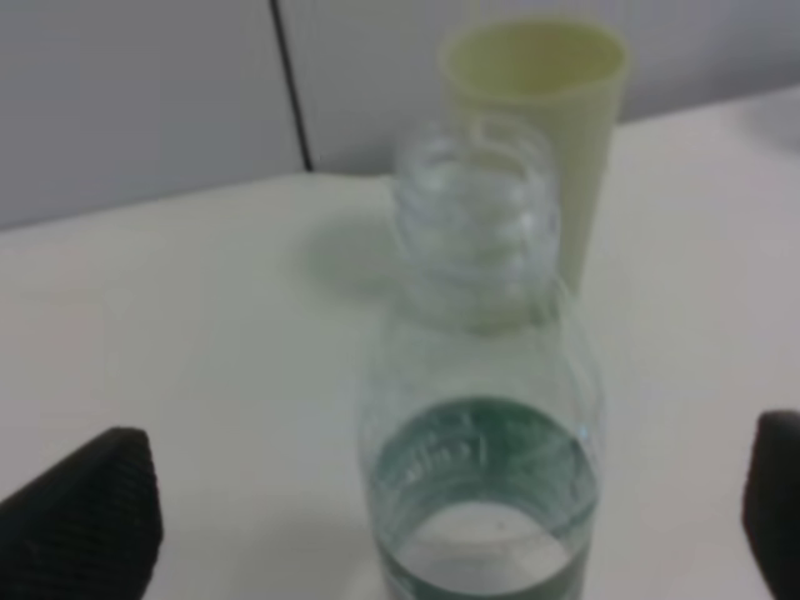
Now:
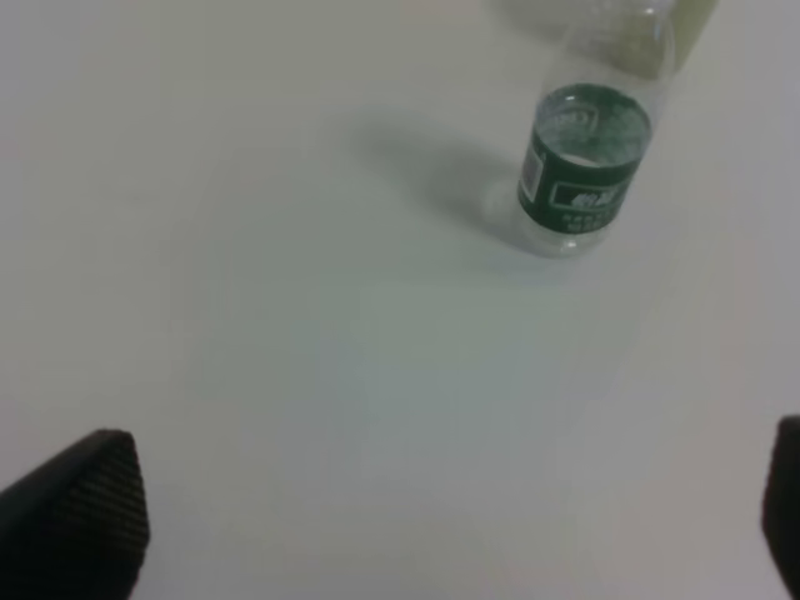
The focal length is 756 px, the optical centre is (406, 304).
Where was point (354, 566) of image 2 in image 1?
out of view
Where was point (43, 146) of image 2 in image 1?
out of view
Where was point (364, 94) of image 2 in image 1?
[110, 423]
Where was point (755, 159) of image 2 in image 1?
[753, 376]
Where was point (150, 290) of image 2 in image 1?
out of view
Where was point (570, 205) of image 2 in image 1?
out of view
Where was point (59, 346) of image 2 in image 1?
out of view
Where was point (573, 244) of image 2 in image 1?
out of view
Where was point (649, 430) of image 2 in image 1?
out of view
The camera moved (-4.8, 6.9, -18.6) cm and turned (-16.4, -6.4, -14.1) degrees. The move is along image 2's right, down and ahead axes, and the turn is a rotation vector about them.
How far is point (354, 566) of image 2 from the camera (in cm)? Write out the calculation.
Same point in image 1: out of view, so can't triangulate
Estimated depth ~ 29.8 cm
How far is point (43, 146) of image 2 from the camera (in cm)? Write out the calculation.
Same point in image 1: out of view, so can't triangulate
Estimated depth ~ 42.6 cm
